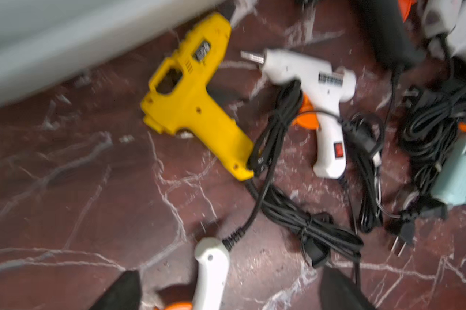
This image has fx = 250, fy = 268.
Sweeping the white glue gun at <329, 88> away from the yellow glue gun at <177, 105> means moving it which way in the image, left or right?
right
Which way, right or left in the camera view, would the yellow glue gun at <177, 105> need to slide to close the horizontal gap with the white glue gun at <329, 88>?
right
